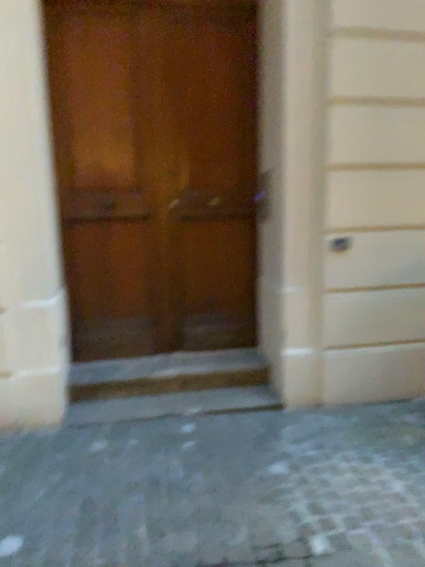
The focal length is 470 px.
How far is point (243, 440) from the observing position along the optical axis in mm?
2631

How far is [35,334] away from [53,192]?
0.82m

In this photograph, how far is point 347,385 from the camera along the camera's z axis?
10.2 ft

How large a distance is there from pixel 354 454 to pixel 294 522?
665mm

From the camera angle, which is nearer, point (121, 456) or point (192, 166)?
point (121, 456)

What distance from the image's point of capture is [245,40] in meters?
3.24

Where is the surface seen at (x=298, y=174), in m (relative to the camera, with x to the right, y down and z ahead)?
(0.53, -0.62, 2.89)

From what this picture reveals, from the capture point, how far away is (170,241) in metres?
3.36

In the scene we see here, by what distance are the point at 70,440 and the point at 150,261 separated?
1.30m

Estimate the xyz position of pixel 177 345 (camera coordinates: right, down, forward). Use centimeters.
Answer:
(-25, 50, 347)

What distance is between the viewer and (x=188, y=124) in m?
3.26

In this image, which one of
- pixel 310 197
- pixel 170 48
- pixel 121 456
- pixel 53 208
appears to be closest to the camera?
pixel 121 456

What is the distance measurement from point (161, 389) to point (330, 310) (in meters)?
1.23

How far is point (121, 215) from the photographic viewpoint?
10.7ft

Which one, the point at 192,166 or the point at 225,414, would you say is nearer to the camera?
the point at 225,414

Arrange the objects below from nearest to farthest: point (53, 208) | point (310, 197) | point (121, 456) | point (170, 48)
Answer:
1. point (121, 456)
2. point (53, 208)
3. point (310, 197)
4. point (170, 48)

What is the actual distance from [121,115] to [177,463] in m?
2.20

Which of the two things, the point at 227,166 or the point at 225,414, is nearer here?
the point at 225,414

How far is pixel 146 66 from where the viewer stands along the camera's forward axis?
3145mm

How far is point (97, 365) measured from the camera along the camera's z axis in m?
3.16

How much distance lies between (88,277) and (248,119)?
61.7 inches

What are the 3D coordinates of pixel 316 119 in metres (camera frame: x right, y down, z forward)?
(0.63, -0.95, 2.85)

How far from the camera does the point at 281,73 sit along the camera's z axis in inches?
111
